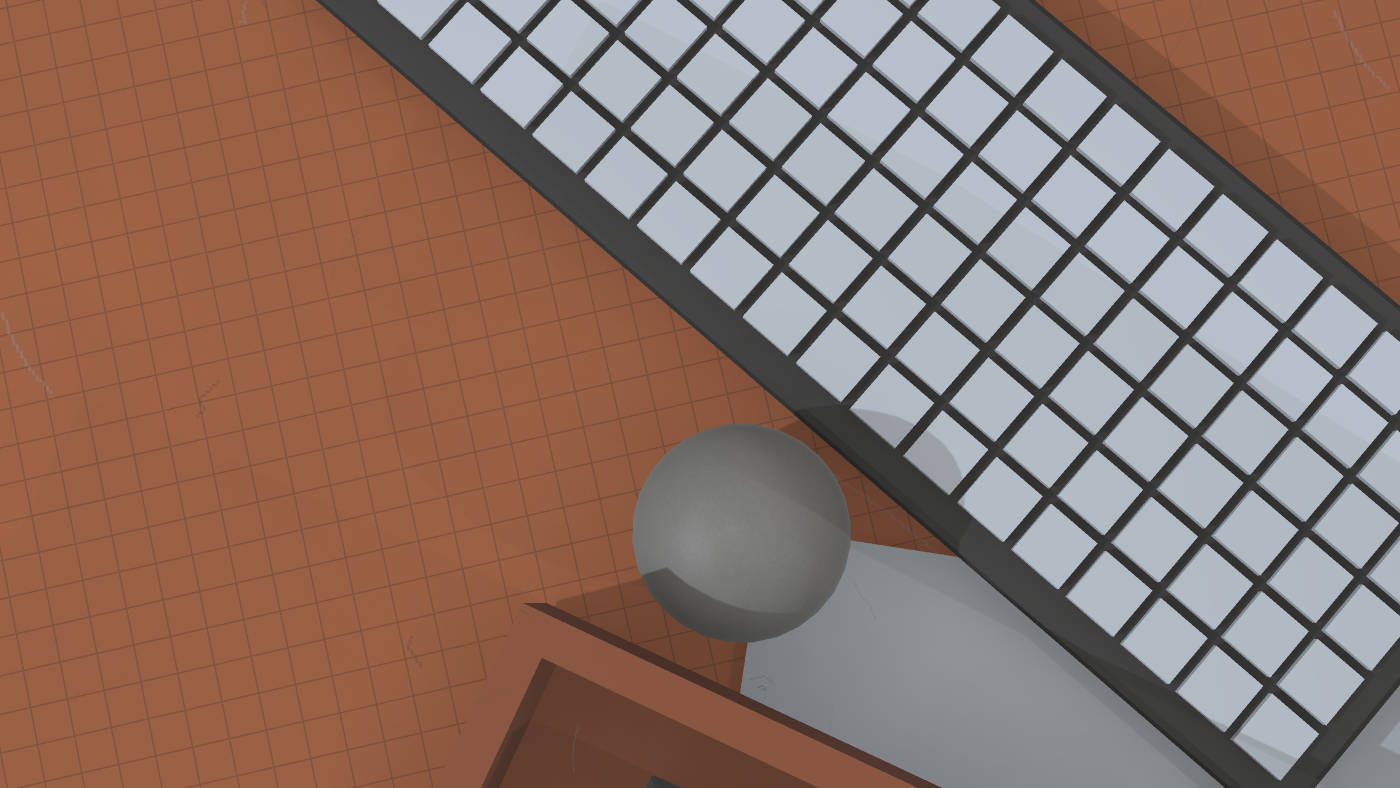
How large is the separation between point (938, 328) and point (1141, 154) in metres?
0.073

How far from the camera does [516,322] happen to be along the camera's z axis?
0.540 meters

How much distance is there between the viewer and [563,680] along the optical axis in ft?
1.719

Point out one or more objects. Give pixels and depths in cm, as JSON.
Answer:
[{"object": "ball", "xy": [741, 533], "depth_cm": 47.4}]

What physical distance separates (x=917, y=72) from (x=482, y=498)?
167 mm

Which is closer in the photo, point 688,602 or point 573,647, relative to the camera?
point 573,647

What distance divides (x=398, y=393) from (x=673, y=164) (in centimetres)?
9.9

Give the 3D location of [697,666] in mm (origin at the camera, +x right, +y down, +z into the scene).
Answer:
(-1, 75, 530)

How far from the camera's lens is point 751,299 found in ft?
1.719

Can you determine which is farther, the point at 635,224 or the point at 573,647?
the point at 635,224

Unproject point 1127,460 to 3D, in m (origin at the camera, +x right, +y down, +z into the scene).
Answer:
(0.114, 0.018, 0.516)

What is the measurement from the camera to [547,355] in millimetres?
539

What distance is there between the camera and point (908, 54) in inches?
20.80

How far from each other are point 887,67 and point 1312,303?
132 millimetres

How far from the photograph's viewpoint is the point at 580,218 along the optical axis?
52.7 centimetres

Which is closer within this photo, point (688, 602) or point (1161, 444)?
point (688, 602)

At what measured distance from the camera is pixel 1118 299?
524 millimetres

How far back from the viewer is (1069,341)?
520 mm
